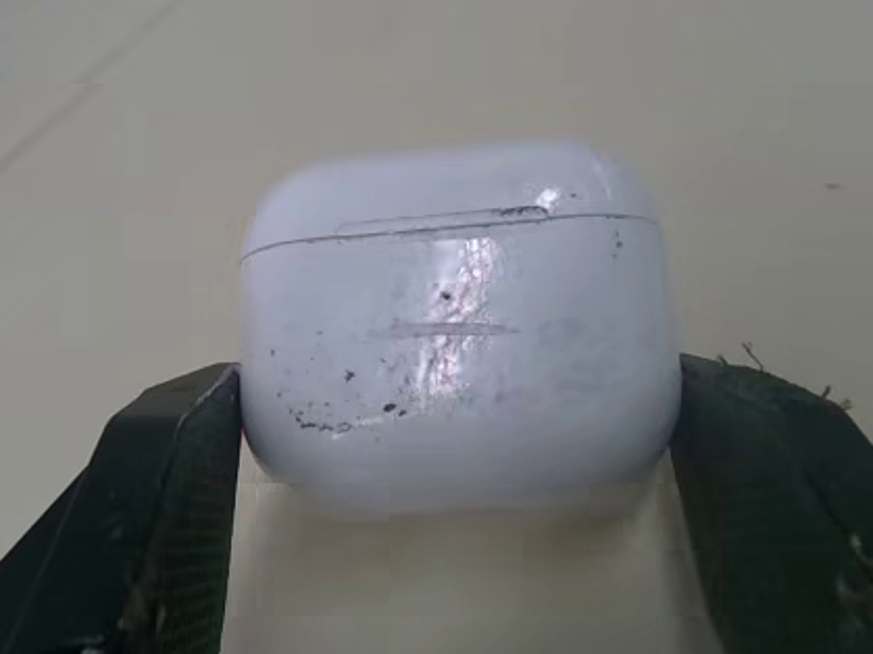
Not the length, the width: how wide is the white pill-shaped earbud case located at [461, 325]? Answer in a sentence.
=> The width of the white pill-shaped earbud case located at [461, 325] is 1.9 inches.
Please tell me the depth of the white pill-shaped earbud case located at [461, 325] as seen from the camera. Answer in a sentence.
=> In camera coordinates, the white pill-shaped earbud case located at [461, 325] has a depth of 3.6 inches.
